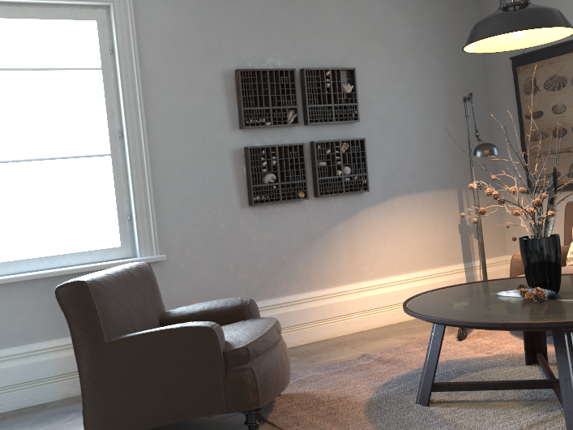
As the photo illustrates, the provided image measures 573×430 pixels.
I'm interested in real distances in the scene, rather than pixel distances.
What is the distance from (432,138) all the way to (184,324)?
11.1 feet

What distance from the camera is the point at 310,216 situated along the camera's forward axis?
530 centimetres

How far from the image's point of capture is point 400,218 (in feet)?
18.8

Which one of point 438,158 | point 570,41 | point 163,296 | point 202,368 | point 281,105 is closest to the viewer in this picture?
point 202,368

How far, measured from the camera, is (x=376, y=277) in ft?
18.3

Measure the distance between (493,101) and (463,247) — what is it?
129cm

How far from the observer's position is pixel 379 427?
3.21 metres

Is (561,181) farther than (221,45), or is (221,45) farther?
(561,181)

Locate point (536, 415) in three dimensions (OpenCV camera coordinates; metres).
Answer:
(1.08, 0.86, 3.16)

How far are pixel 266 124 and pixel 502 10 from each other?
2.18 metres

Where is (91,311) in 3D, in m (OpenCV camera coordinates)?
(-0.88, 0.44, 3.25)

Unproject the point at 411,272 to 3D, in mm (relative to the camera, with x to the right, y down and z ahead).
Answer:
(990, 453, 5765)

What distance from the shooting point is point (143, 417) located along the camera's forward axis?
322cm

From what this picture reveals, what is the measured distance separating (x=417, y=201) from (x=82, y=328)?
3306mm

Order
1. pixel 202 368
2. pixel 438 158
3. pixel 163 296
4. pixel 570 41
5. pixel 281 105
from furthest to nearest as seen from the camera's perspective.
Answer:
pixel 438 158, pixel 570 41, pixel 281 105, pixel 163 296, pixel 202 368

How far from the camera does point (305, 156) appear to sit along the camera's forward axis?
17.4 feet

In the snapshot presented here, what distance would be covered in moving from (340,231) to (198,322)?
7.82 feet

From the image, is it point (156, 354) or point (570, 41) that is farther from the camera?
point (570, 41)

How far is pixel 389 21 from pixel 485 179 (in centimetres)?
159

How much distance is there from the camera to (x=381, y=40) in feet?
18.7

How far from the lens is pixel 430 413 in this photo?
3.33 meters

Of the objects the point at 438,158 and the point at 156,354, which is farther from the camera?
the point at 438,158

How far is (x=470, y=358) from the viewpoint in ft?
13.8
